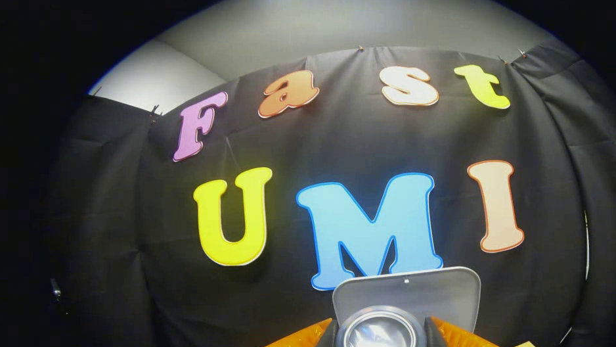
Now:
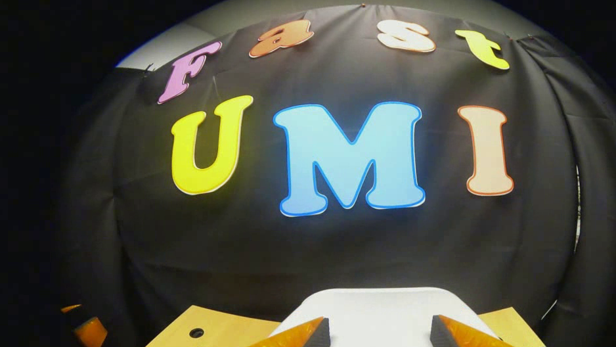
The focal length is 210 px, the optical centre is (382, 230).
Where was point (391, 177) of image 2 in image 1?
[411, 250]
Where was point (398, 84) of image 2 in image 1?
[408, 149]
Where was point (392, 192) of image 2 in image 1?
[413, 263]
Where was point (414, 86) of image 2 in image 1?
[424, 150]
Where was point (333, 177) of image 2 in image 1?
[358, 254]
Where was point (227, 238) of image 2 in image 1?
[263, 305]
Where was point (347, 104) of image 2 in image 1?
[363, 178]
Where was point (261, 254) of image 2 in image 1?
[297, 319]
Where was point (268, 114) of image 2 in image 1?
[287, 188]
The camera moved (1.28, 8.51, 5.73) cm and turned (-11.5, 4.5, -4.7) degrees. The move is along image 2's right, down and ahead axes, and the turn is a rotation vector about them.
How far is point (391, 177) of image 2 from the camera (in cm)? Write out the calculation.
Same point in image 1: (411, 250)
Lens distortion: too large to triangulate
Estimated depth ≈ 47.0 cm
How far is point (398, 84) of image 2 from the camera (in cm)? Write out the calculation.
Same point in image 1: (408, 149)
Lens distortion: too large to triangulate
Estimated depth ≈ 41.5 cm
